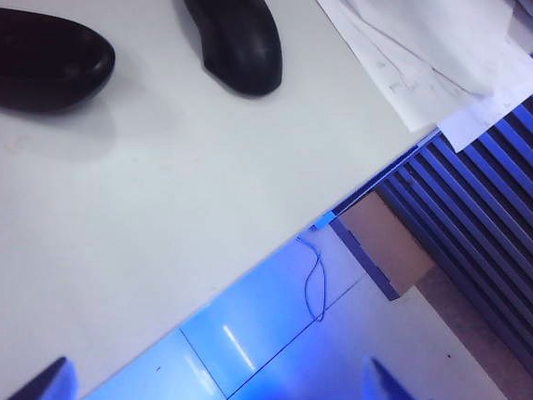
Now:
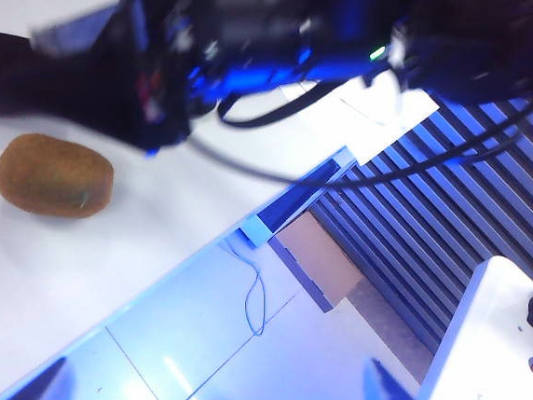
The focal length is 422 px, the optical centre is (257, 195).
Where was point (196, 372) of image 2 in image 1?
[256, 353]
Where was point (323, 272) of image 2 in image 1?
[390, 258]
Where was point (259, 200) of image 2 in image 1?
[331, 202]
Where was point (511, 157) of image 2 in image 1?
out of view
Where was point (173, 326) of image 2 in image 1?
[231, 308]
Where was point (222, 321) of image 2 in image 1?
[280, 305]
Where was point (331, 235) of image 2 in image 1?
[399, 217]
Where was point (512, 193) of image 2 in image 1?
out of view
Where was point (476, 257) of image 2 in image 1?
out of view
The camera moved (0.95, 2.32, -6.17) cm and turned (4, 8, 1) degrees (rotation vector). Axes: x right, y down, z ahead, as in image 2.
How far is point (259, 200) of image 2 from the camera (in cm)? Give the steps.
Same point in image 1: (331, 202)
Lens distortion: small
Without the rotation = (331, 202) rotated by (-4, -8, -1) degrees = (272, 231)
Shift in y = 231 - 200 = 31 px
Pixels from centre = 231 - 195 = 36 px
Depth = (focal length * move down - pixels from centre * move ahead) / shift = (422 * 2.32 - 36 * (-6.17)) / 31 = (979.04 - (-222.12)) / 31 = 1201.16 / 31 = 38.7 cm
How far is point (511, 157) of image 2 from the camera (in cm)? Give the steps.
Same point in image 1: out of view, so can't triangulate
Estimated depth: about 92.1 cm
